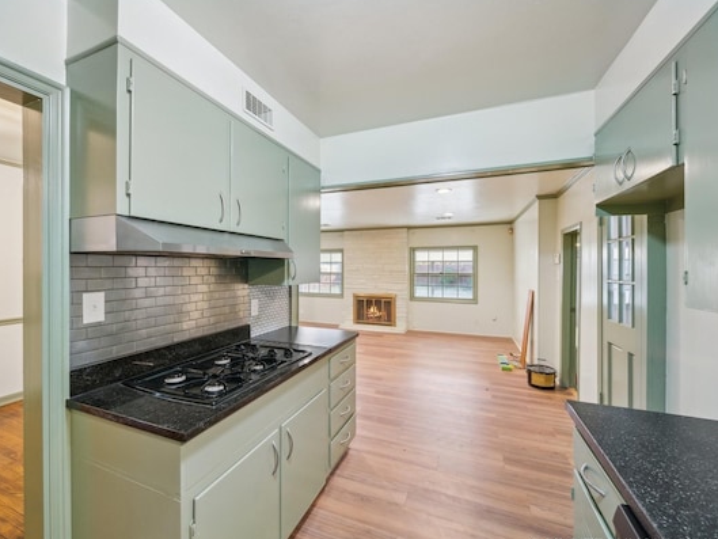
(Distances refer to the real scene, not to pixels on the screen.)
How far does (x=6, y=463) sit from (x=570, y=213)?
5.48 meters

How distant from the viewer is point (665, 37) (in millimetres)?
1275

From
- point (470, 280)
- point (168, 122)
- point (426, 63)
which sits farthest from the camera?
point (470, 280)

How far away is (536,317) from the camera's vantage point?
174 inches

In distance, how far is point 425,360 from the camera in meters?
5.08

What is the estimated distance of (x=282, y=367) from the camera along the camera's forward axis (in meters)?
1.66

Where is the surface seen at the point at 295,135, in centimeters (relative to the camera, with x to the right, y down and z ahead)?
(-47, -97, 229)

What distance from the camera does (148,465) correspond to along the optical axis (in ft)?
3.44

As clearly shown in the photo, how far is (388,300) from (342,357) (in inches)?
195

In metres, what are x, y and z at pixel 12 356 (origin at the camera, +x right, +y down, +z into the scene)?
(-3.60, 0.90, 3.08)

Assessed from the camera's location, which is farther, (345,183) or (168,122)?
(345,183)

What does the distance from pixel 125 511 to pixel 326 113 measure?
2.43 m

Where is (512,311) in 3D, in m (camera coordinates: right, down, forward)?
(3.08, 0.86, 6.61)

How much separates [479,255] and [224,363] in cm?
610

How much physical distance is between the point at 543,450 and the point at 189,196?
314 cm

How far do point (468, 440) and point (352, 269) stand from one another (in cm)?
508

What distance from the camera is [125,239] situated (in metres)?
1.13

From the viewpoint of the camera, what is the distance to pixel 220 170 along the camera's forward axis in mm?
1575

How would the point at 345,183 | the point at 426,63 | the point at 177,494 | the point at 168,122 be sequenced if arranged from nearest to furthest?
the point at 177,494 → the point at 168,122 → the point at 426,63 → the point at 345,183

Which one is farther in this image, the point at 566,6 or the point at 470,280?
the point at 470,280

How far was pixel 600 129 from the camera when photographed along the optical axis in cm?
191

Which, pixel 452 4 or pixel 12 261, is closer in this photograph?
pixel 452 4

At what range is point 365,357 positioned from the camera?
5.18m
